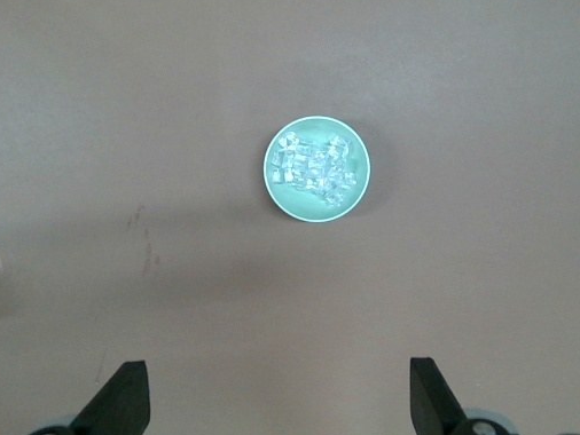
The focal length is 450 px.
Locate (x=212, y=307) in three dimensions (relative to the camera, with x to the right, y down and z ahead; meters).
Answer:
(-0.112, 0.131, 0.657)

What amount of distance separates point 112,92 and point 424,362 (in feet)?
1.918

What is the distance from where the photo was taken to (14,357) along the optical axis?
68.7 cm

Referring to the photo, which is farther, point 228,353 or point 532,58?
point 228,353

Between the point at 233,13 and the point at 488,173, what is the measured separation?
40.8cm

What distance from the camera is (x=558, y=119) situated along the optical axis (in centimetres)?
58.3

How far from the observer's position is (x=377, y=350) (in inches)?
25.95

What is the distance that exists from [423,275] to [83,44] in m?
0.566

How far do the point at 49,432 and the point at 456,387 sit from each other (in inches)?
26.39

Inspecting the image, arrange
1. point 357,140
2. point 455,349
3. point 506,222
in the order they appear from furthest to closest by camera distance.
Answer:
point 455,349, point 506,222, point 357,140

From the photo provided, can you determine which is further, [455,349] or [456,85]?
[455,349]

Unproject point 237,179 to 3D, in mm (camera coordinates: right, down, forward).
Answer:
(-72, -54, 620)

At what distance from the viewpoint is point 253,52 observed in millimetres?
586

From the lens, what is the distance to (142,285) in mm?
656

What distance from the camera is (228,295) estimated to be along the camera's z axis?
65.3 centimetres

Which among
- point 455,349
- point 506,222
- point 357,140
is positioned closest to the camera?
point 357,140

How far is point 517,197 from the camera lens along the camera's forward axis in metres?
0.606

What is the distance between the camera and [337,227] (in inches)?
24.64

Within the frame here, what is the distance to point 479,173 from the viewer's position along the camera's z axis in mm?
602

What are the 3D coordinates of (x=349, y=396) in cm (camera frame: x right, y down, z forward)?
(9.0, 27.2, 67.6)

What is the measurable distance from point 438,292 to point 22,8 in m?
0.690

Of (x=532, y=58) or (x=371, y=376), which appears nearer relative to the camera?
(x=532, y=58)

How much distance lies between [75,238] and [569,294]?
72.0 cm
